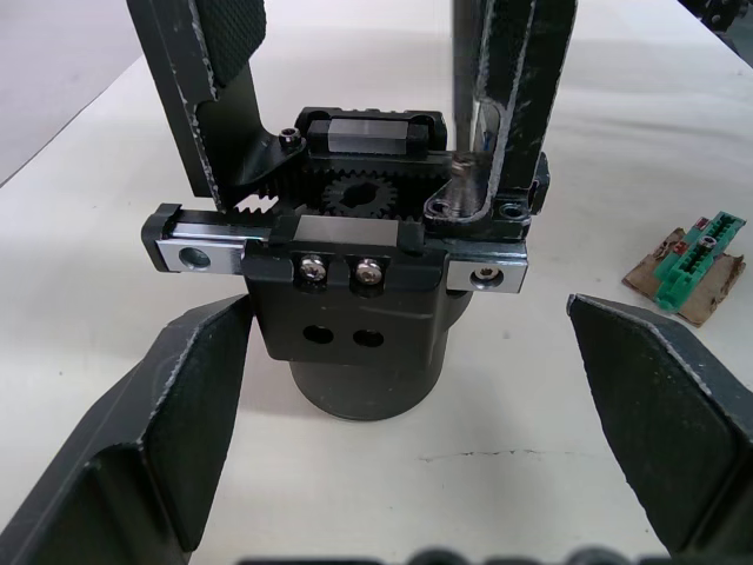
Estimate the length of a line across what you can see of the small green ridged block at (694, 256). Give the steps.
Physical size ≈ 1.4 cm
Edges: (676, 243), (709, 268)
Apparent size = √((709 - 676)² + (268 - 243)²) = 41 px
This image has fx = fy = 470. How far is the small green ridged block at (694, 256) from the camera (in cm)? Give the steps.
Depth = focal length · physical size / apparent size = 470 · 1.4 / 41 = 16.0 cm
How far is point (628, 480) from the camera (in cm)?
7.9
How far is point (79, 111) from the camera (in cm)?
26.6
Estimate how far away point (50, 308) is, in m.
0.161
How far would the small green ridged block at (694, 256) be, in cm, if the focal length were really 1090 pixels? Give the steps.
Depth = focal length · physical size / apparent size = 1090 · 1.4 / 41 = 37.2 cm
